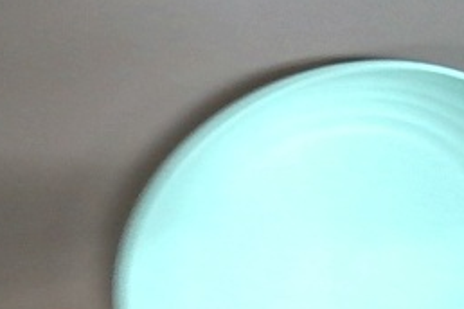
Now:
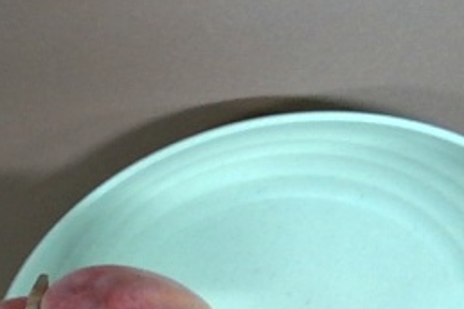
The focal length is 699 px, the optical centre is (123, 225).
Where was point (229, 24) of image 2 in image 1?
[283, 4]
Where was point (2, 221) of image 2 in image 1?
[113, 172]
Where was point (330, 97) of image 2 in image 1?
[363, 54]
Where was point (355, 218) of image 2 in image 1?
[388, 148]
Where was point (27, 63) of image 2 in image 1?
[131, 46]
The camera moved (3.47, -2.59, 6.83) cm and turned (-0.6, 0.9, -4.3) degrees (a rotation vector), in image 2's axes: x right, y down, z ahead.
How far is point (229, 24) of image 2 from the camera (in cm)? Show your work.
Match in image 1: (283, 4)
Lens distortion: small
With the camera's turn undone = (283, 4) rotated by (0.6, -0.9, 4.3) degrees = (288, 9)
Parallax in x = 288 - 229 = 59 px
Pixels from centre = 288 - 123 = 165 px
Depth = (focal length * move right - pixels from centre * move ahead) / parallax = (699 * 3.47 - 165 * 6.83) / 59 = (2425.53 - 1126.95) / 59 = 1298.58 / 59 = 22.0 cm
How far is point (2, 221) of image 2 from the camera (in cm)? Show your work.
Match in image 1: (113, 172)
Lens distortion: small
With the camera's turn undone = (113, 172) rotated by (0.6, -0.9, 4.3) degrees = (106, 164)
Parallax in x = 106 - 2 = 104 px
Pixels from centre = 106 - 123 = -17 px
Depth = (focal length * move right - pixels from centre * move ahead) / parallax = (699 * 3.47 - (-17) * 6.83) / 104 = (2425.53 - (-116.11)) / 104 = 2541.64 / 104 = 24.4 cm
